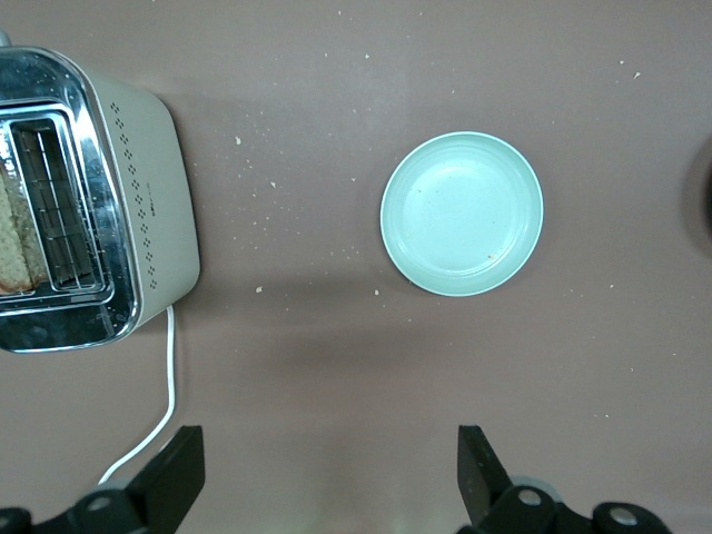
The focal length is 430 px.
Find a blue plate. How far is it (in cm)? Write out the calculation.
Pixel: (463, 203)
Opposite edges: (462, 132), (462, 295)
Apparent span = 295 - 132 = 163 px
True span: about 19.7 cm
Depth = focal length * true span / apparent span = 430 * 19.7 / 163 = 52.0 cm
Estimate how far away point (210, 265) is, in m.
0.55
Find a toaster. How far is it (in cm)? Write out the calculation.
Pixel: (100, 241)
Opposite edges: (99, 73), (99, 344)
Apparent span = 344 - 73 = 271 px
True span: about 23.1 cm
Depth = focal length * true span / apparent span = 430 * 23.1 / 271 = 36.7 cm
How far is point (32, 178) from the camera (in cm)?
35.3
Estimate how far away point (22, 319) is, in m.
0.37
